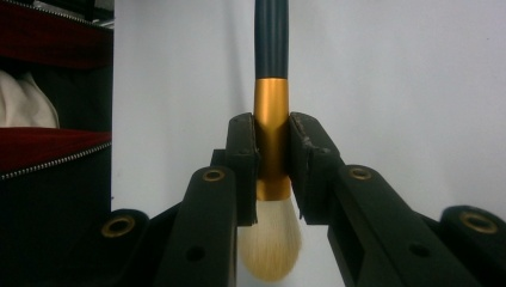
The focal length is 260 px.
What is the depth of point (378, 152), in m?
0.194
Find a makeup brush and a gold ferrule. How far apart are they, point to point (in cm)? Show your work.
Makeup brush: at (269, 240), depth ≈ 9.1 cm
Gold ferrule: at (271, 87), depth ≈ 8.6 cm
Gap across the image ≈ 5.3 cm
Depth gap = 9.1 − 8.6 = 0.5 cm
Total distance = √(gap across the image² + depth gap²) = √(5.3² + 0.5²) = 5.3 cm
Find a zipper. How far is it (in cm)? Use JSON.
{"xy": [74, 157], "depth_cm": 22.8}
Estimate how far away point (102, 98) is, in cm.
29.1
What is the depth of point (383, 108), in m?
0.205
